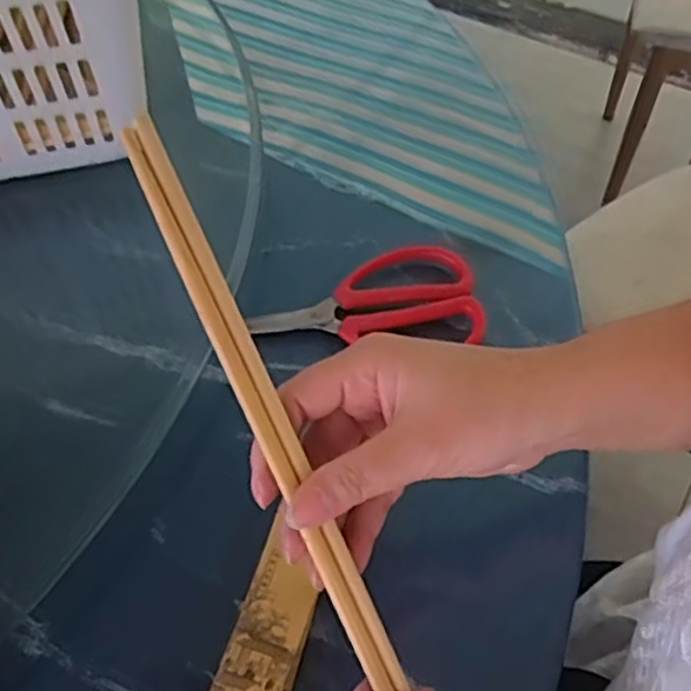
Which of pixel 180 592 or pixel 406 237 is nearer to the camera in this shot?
pixel 180 592

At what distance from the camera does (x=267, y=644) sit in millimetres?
342

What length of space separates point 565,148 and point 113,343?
5.136ft

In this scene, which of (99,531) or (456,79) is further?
(456,79)

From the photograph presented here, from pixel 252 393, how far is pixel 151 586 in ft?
0.524

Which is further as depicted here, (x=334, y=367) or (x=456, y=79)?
(x=456, y=79)

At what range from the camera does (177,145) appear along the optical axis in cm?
55.0

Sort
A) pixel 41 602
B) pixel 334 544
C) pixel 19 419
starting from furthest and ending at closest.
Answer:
1. pixel 19 419
2. pixel 41 602
3. pixel 334 544

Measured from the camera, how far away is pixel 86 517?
1.326 ft

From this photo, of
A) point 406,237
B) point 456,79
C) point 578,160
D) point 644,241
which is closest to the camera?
point 406,237

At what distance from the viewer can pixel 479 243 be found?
516mm

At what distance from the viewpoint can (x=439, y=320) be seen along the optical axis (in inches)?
18.41

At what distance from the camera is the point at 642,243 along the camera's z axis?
92.6cm

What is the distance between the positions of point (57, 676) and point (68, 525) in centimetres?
7.8

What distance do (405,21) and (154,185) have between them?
2.036ft

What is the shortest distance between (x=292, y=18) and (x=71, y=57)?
14.66 inches

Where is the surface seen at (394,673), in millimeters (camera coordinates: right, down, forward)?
(19, 129, 289)

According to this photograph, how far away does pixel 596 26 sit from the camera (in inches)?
85.10

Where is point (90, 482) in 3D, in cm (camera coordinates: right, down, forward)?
(-14.1, 7.5, 41.7)

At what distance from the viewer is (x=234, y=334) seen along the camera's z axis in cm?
28.1

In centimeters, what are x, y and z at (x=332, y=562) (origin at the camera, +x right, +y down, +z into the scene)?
(-0.5, 8.2, 28.2)

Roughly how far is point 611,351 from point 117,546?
266 mm

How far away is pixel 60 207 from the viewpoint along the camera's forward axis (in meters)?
0.530
